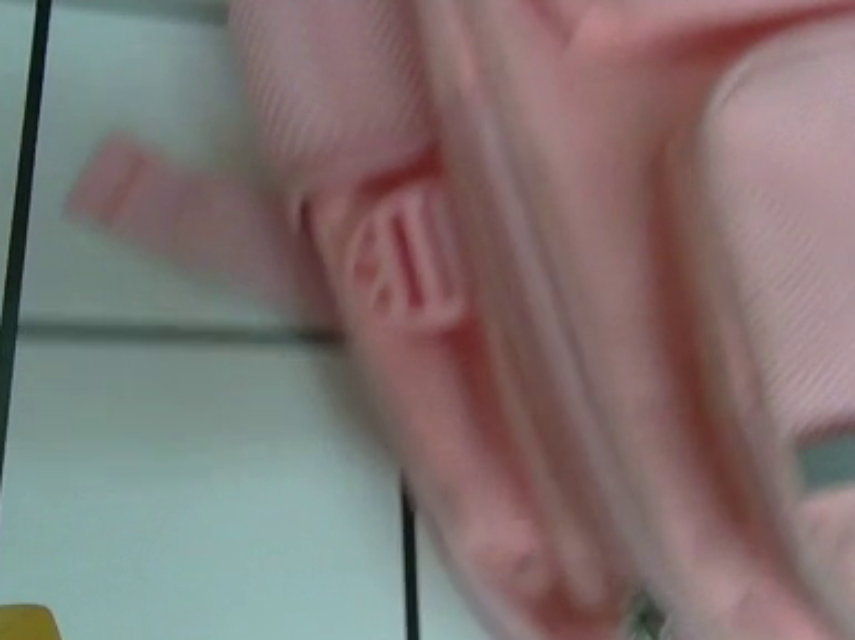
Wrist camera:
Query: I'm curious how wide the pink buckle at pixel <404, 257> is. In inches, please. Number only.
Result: 1.1
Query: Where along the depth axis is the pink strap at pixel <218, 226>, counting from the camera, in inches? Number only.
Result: 9.3
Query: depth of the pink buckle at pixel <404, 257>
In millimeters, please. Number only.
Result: 208
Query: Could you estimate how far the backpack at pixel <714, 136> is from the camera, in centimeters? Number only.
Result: 17.7
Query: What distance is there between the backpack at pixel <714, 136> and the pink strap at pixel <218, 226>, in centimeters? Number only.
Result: 13.2
